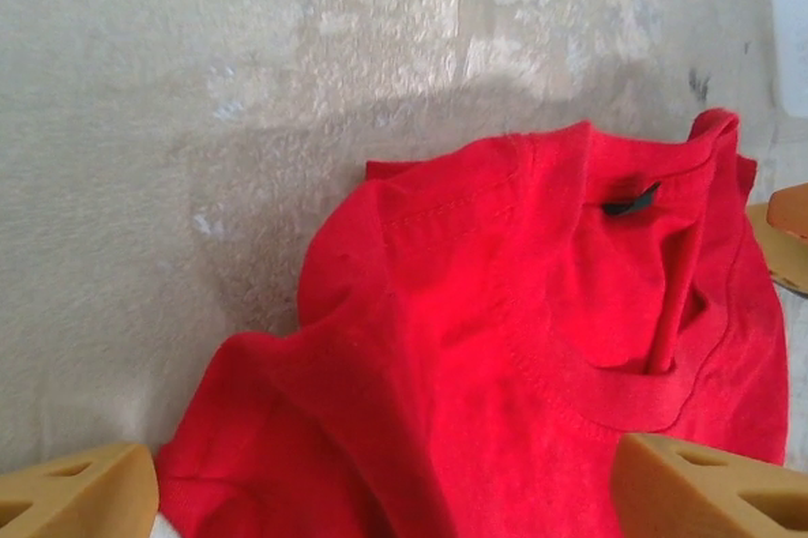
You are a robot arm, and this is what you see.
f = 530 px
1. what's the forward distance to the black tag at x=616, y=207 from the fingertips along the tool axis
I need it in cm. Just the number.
10.9
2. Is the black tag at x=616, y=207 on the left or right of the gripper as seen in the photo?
right
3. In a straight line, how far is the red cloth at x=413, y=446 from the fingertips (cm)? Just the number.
0.7
